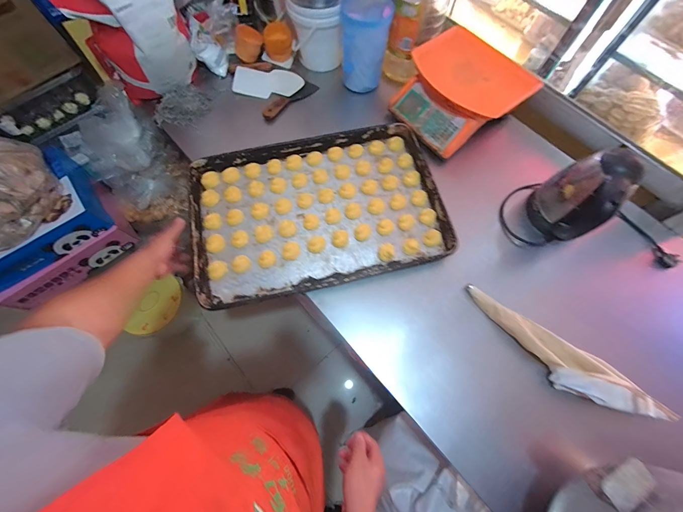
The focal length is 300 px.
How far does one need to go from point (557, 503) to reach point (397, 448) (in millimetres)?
451

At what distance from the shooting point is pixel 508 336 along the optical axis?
2.194ft

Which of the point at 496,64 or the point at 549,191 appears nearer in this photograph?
the point at 549,191

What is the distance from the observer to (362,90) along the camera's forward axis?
927 millimetres

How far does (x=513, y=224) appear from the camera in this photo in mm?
767

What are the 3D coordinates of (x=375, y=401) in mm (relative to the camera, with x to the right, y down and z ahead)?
(147, 617, 1296)

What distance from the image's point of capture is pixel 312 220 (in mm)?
738

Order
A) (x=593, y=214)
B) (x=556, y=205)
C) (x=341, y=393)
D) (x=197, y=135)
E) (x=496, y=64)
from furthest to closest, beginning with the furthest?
(x=341, y=393), (x=197, y=135), (x=496, y=64), (x=556, y=205), (x=593, y=214)

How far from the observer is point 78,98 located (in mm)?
933

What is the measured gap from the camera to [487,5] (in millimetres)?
1665

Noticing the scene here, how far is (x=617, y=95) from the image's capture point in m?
1.332

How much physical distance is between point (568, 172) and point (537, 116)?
306mm

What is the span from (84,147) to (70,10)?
500 millimetres

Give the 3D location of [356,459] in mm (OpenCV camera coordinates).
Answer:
(24, 327, 489)

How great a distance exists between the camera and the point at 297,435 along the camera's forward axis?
628mm

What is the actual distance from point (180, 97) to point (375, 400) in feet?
4.225

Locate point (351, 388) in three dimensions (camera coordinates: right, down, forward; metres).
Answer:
(0.046, 0.590, 1.362)

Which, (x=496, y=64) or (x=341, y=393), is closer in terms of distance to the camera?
(x=496, y=64)

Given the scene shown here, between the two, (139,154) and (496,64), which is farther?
(139,154)

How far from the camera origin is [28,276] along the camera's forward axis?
90.9cm

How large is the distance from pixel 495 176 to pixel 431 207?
0.743ft

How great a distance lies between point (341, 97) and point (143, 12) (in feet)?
1.820

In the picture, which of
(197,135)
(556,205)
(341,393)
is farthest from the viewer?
(341,393)
